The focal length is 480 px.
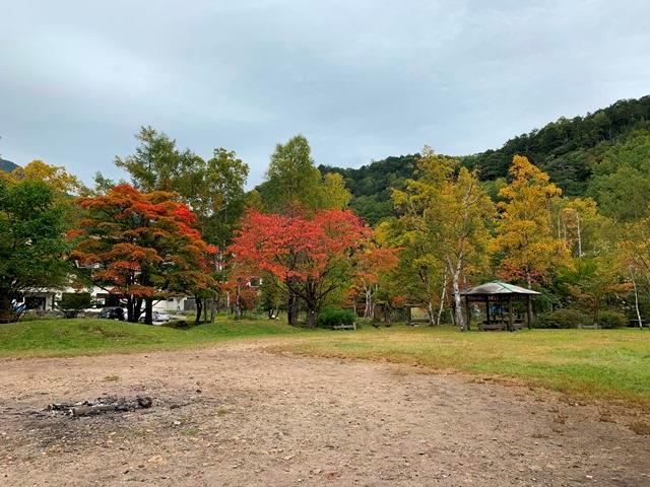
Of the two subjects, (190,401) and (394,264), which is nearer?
(190,401)

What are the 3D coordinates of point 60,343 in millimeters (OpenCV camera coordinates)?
(-8466, 3201, 15398)

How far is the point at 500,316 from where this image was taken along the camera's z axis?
2838cm

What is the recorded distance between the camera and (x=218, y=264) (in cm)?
2800

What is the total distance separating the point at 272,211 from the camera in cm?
2772

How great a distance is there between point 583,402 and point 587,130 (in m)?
76.1

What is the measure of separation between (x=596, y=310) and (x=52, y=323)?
25152 millimetres

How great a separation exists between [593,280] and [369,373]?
20.7 meters

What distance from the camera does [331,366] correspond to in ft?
34.3

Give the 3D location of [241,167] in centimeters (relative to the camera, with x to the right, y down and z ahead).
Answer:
(-481, -434, 2761)

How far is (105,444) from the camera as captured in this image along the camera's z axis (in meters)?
4.54

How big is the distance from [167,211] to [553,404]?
1925cm

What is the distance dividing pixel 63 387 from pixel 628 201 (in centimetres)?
2353

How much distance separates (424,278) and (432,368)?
62.0 feet

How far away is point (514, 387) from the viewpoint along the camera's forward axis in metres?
7.70

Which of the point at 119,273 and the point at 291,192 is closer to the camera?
the point at 119,273

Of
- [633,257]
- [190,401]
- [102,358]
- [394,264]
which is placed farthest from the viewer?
[394,264]

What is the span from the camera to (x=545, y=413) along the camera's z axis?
5969 millimetres

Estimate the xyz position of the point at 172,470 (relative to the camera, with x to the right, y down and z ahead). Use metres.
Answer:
(-1.23, 1.83, 3.88)

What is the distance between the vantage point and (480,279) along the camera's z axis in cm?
3061

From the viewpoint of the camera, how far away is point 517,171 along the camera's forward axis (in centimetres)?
2844

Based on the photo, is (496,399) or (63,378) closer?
(496,399)

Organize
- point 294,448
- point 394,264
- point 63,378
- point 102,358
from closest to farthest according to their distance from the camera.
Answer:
point 294,448, point 63,378, point 102,358, point 394,264
